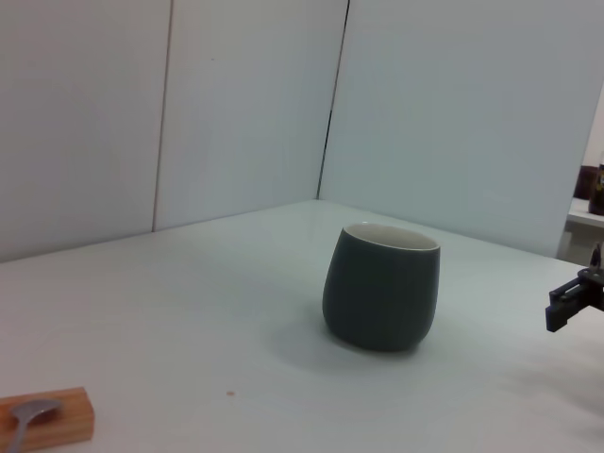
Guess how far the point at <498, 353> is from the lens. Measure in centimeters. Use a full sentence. From the viewpoint of this photo, the point at <498, 353> is 48.9 cm away.
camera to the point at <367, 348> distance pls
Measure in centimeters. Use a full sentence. From where the picture was taken, the point at <367, 348> is about 45.9 cm away.
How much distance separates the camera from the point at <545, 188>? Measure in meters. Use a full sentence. The z-distance from the camera to the point at <545, 188> is 0.846 m.
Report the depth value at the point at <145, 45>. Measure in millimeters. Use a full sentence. The point at <145, 45> lies at roughly 596 mm from the camera.
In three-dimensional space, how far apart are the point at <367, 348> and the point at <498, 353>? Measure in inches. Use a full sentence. Measured point to point, the point at <367, 348> and the point at <498, 353> are 4.7 in apart.
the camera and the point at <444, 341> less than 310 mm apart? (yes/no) no
